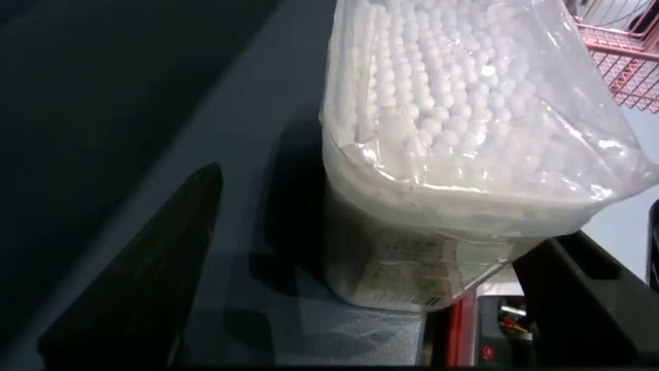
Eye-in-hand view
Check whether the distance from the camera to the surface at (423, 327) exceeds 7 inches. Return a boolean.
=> false
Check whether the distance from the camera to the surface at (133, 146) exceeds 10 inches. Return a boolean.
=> false
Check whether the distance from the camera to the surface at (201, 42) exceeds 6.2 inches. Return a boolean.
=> true
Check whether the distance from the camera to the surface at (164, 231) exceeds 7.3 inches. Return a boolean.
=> false
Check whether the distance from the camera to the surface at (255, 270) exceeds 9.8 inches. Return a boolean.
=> false
